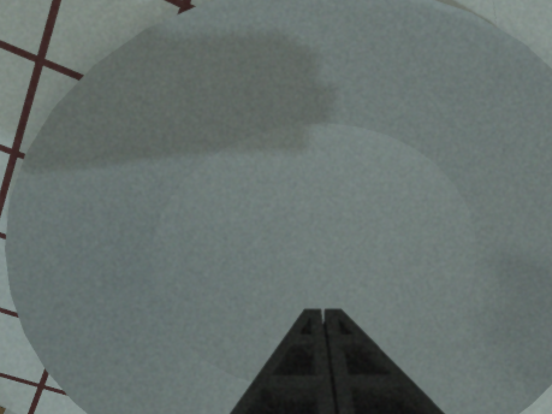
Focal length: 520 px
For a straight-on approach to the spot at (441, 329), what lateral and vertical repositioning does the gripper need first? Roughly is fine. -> Right 0.06 meters; down 0.09 meters.
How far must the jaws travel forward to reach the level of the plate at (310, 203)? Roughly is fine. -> 0.09 meters.
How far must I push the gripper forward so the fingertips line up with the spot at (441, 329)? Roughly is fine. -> 0.09 meters.
